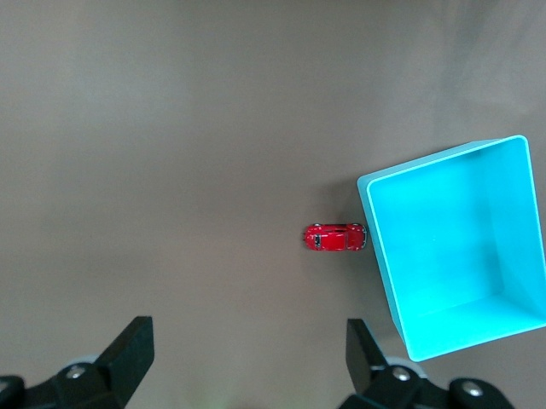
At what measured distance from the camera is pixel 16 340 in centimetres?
63.8

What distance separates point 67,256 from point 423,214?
0.66m

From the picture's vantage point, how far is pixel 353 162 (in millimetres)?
577

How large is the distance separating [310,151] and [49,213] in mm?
478

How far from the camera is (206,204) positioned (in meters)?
0.59

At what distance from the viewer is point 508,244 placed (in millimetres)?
578

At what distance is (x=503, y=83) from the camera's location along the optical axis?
0.55 metres

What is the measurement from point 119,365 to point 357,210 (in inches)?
20.59

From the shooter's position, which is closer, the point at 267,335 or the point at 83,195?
the point at 83,195

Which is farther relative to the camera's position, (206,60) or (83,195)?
(83,195)

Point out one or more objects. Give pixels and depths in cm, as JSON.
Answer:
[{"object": "box", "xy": [520, 281], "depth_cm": 57.4}, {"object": "toy", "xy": [335, 236], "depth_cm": 57.3}]

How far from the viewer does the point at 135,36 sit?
20.86 inches

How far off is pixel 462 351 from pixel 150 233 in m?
0.65

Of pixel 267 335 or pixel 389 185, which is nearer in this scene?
pixel 389 185

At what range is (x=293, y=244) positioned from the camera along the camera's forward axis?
60.8 cm

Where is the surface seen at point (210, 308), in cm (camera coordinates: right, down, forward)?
(-12.4, 19.6, 63.0)

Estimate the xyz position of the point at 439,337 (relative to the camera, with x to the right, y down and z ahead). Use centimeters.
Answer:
(28.7, 23.0, 56.9)

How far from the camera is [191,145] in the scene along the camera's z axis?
1.859 feet
